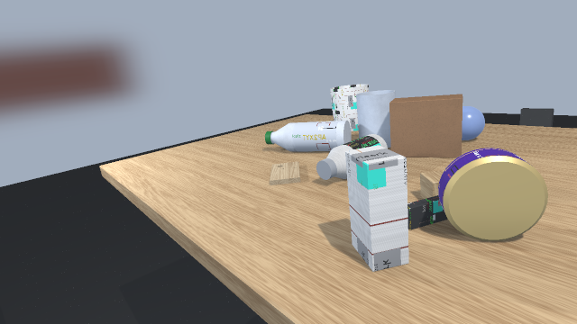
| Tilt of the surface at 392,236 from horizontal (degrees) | 90 degrees |
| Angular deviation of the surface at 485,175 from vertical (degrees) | 0 degrees |
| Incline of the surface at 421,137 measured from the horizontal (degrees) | 90 degrees |
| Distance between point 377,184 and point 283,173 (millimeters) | 304 mm |
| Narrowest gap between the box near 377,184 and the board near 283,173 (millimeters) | 211 mm |
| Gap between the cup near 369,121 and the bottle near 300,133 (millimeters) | 16 mm |
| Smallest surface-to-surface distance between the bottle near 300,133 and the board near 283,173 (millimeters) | 74 mm |
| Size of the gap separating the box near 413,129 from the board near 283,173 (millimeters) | 169 mm |
